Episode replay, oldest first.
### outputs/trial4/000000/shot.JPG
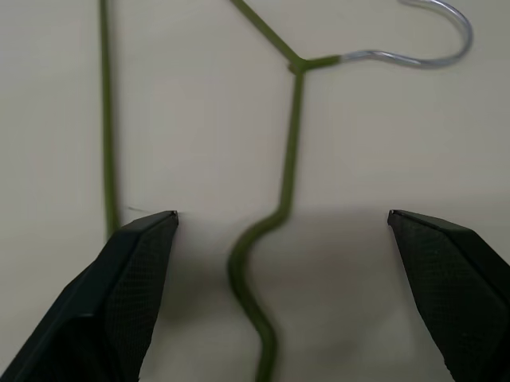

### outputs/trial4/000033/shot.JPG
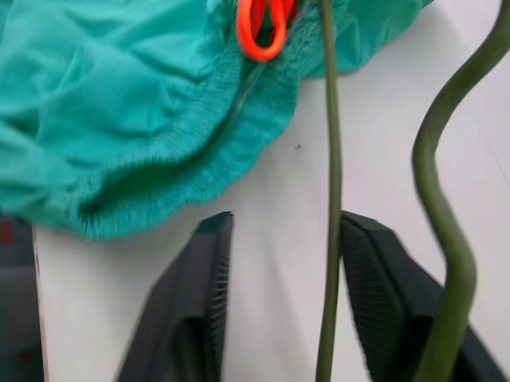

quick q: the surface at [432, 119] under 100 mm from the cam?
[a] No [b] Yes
[b]
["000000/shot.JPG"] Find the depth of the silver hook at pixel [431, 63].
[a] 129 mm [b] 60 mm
[a]
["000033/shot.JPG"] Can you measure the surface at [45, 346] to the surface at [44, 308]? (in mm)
16 mm
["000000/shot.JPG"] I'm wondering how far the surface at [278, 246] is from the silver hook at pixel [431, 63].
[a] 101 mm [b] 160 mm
[a]
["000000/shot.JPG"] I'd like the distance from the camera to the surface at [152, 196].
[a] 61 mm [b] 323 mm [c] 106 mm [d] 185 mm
[c]
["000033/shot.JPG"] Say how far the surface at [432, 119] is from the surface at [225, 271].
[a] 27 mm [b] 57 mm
[b]
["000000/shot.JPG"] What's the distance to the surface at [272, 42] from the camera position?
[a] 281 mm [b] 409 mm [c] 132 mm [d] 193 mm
[c]
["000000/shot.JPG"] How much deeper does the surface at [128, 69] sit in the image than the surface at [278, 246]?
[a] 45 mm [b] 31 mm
[b]
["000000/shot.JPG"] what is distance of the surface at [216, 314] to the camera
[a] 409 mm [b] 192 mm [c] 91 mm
[c]
